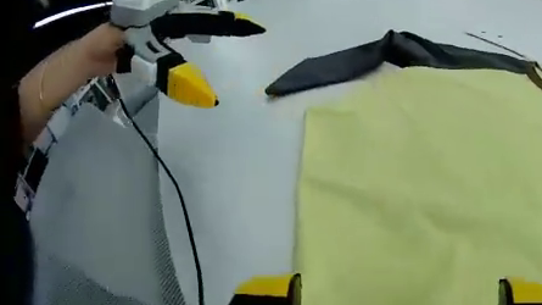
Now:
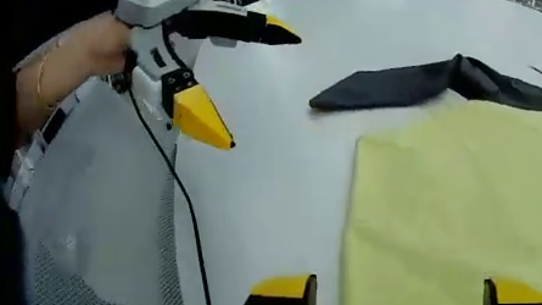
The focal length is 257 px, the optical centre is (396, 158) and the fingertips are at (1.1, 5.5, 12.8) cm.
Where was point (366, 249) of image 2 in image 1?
[315, 198]
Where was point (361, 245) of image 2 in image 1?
[312, 194]
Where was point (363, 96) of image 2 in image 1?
[311, 78]
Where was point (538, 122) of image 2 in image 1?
[470, 79]
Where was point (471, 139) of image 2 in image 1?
[403, 99]
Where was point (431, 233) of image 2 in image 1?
[374, 182]
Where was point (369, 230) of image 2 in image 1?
[320, 183]
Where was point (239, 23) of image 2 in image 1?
[212, 21]
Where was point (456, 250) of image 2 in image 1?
[394, 192]
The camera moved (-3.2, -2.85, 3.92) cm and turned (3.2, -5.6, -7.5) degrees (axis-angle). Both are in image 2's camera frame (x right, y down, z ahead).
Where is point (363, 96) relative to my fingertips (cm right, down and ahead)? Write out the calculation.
Match in image 1: (311, 78)
Lens distortion: too large to triangulate
Depth by eye ≈ 31.2 cm
Right of the camera = (x − centre x) × depth / focal length = (363 − 396) × 31.2 / 257 = -4.0 cm
Down from the camera = (y − centre y) × depth / focal length = (96 − 158) × 31.2 / 257 = -7.5 cm
Offset = (right, down, depth) − fingertips = (-4.0, -7.5, 31.2) − (1.1, 5.5, 12.8) = (-5.1, -13.0, 18.4) cm
Between the fingers? no
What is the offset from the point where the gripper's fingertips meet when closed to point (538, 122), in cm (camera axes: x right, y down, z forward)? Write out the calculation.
Match in image 1: (470, 79)
Lens distortion: too large to triangulate
Depth by eye ≈ 27.8 cm
Right of the camera ≈ 17.5 cm
Down from the camera ≈ -4.4 cm
Offset = (right, down, depth) − fingertips = (17.5, -4.4, 27.8) − (1.1, 5.5, 12.8) = (16.4, -9.9, 15.0) cm
Between the fingers? no
